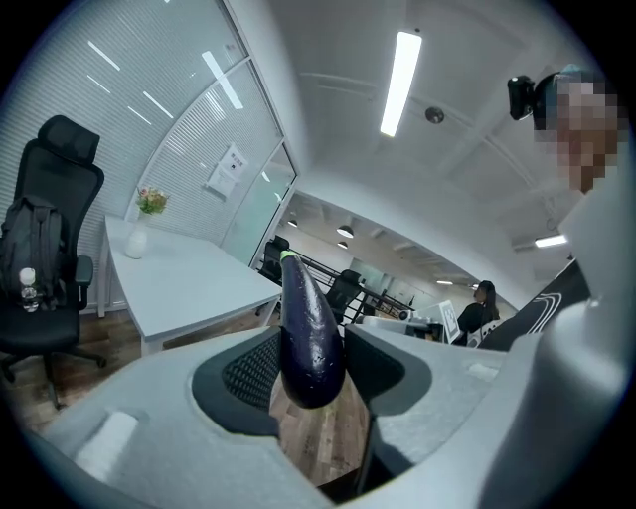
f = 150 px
### Say which is more distant from the camera: the eggplant seen at (309, 329) or pixel (237, 153).
Pixel (237, 153).

### What's the camera depth reading for pixel (308, 319) in m?
About 0.09 meters.

### What's the as-the-crow-flies distance from pixel (420, 169) to pixel (294, 188) in m?
About 2.69 meters.

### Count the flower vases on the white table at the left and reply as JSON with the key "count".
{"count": 1}

### Say which is more distant from the camera: pixel (323, 258) or pixel (404, 145).
Pixel (323, 258).

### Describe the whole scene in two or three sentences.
A fisheye view shows a gripper with dark, textured jaws holding a glossy vegetable with a green tip. Behind it are a white table with a vase of flowers, black office chairs and glass partitions with blinds. On the right are a person with a pixelated face close to the camera and a dark-haired person sitting farther back.

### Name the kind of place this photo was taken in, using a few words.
An indoor office

